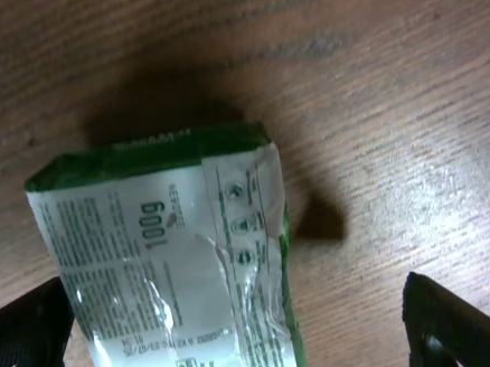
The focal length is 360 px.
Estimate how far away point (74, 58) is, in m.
0.096
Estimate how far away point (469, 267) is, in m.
0.119
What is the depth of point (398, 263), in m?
0.118
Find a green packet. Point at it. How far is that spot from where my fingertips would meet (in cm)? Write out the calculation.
Where the fingertips would meet: at (224, 299), depth ≈ 9.5 cm
Green packet: at (159, 206), depth ≈ 7.4 cm
Forward = object depth - fingertip depth = 7.4 - 9.5 = -2.1 cm
Right of the fingertips ≈ -1.3 cm
Down from the fingertips ≈ -2.7 cm
Distance = √(forward² + right² + down²) = √((-2.1)² + (-1.3)² + (-2.7)²) = 3.7 cm
